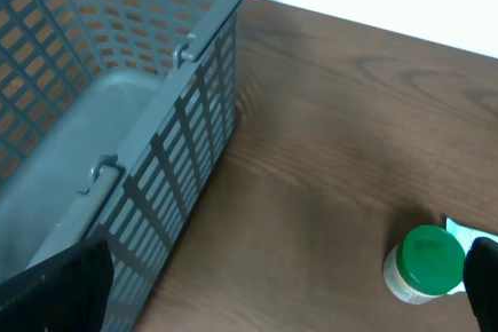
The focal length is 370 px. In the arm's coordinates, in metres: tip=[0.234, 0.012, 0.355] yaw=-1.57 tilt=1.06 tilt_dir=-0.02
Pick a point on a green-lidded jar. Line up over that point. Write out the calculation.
Green-lidded jar: at (424, 262)
Spot straight below the gripper: below the picture
Offset right in the picture ≈ 0.153 m
Offset up in the picture ≈ 0.071 m
Picture right, in the arm's axes = (cos(yaw), sin(yaw)) = (cos(-1.57), sin(-1.57)) = (0.001, -1.000)
Picture up, in the arm's axes = (-sin(yaw), cos(yaw)) = (1.000, 0.001)
Move = offset right * picture right + offset up * picture up = 0.153 * (0.001, -1.000) + 0.071 * (1.000, 0.001) = (0.071, -0.153) m
New position = tip + move = (0.234, 0.012) + (0.071, -0.153) = (0.305, -0.141) m
Length of the move = sqrt(0.071^2 + (-0.153)^2) = 0.169 m
Lined up before the move (within 0.02 m)? 0.169 >= 0.02, so no
